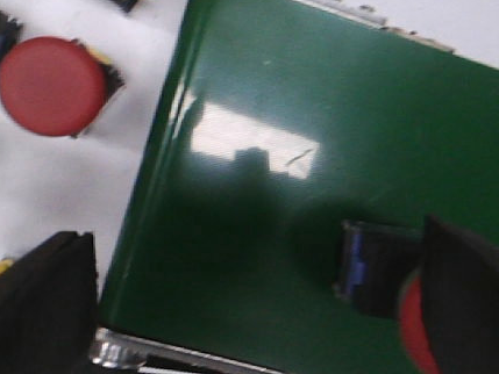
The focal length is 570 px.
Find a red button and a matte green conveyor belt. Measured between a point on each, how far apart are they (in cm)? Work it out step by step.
Red button: pixel (51, 79), depth ≈ 21.4 cm
Matte green conveyor belt: pixel (307, 119), depth ≈ 23.3 cm
Gap across the image ≈ 9.8 cm
Depth gap = 23.3 − 21.4 = 1.9 cm
Distance = √(gap across the image² + depth gap²) = √(9.8² + 1.9²) = 10.0 cm
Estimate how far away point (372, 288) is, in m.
0.191
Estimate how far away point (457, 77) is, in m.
0.241
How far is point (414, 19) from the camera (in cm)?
30.9
